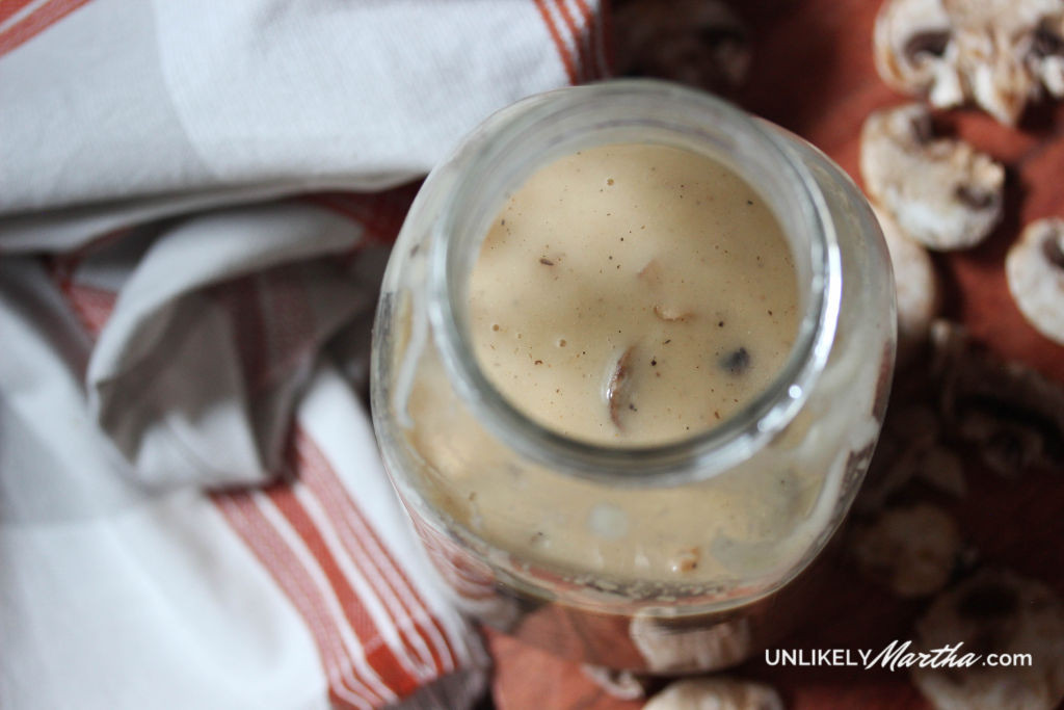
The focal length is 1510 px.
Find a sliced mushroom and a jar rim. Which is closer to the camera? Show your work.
Sliced mushroom: at (910, 286), depth ≈ 37.1 cm
Jar rim: at (702, 443), depth ≈ 25.2 cm
Comparison: 25.2 < 37.1
Closer: jar rim
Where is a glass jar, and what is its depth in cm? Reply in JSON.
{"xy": [631, 501], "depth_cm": 27.6}
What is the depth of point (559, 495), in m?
0.28
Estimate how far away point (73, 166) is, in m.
0.36
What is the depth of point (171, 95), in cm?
35.5
